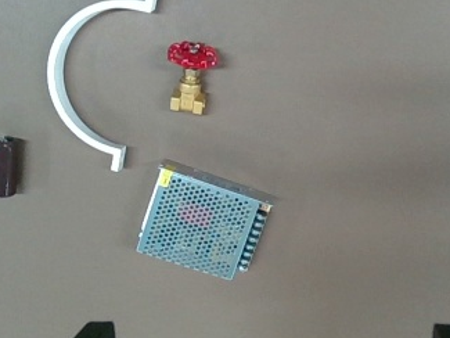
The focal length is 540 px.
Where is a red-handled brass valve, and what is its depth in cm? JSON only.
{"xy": [194, 57], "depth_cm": 53.8}
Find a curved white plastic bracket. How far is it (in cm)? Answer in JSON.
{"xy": [68, 32], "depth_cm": 54.5}
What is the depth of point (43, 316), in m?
0.629
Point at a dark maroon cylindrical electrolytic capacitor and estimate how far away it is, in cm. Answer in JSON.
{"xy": [3, 150], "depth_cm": 56.3}
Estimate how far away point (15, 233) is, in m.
0.606
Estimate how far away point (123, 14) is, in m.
0.564
